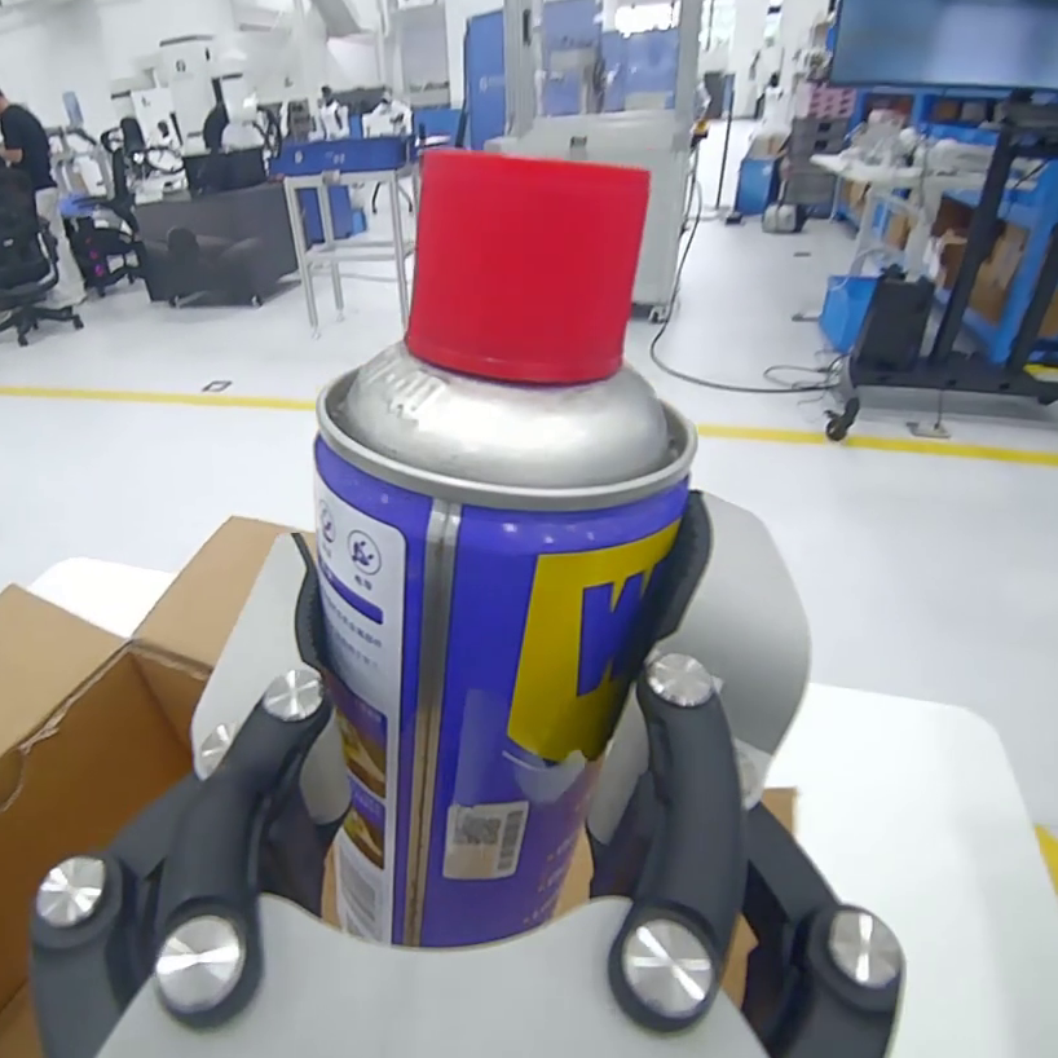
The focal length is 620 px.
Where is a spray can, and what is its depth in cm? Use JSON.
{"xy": [501, 480], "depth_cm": 8.3}
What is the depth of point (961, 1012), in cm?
32.3
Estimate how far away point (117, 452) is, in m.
2.393
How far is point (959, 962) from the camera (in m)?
0.344
